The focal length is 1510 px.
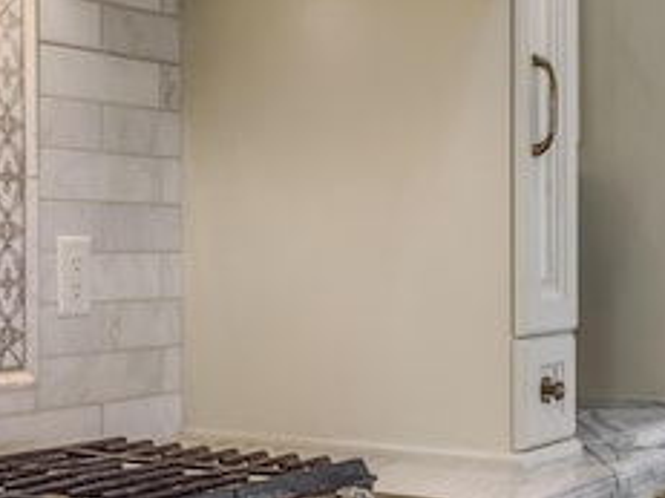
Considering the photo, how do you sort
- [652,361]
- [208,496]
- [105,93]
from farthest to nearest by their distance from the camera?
[652,361], [105,93], [208,496]

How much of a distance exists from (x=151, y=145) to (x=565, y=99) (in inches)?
25.9

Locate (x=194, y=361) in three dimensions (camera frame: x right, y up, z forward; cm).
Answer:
(-23, -18, 246)

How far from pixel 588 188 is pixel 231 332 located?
2.86ft

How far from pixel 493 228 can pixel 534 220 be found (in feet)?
0.24

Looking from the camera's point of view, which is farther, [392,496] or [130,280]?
[130,280]

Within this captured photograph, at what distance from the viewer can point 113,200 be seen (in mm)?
2309

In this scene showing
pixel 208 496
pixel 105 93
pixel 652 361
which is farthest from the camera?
pixel 652 361

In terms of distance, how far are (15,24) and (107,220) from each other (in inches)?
13.7

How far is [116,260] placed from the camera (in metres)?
2.32

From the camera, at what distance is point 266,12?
240 centimetres

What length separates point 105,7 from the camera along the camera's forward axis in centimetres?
228

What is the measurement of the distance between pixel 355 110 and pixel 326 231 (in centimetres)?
19

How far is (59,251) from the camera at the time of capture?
2185mm

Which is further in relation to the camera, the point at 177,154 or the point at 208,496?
the point at 177,154

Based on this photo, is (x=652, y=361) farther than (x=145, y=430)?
Yes

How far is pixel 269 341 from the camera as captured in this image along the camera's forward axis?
94.5 inches

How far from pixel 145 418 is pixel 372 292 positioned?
415mm

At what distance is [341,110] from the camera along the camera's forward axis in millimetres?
2356

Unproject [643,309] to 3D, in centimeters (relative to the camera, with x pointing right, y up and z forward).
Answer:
(58, -11, 286)

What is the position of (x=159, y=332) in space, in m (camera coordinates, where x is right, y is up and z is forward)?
(-0.28, -0.13, 2.41)

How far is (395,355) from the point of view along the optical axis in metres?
2.30

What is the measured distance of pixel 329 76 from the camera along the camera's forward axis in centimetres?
236
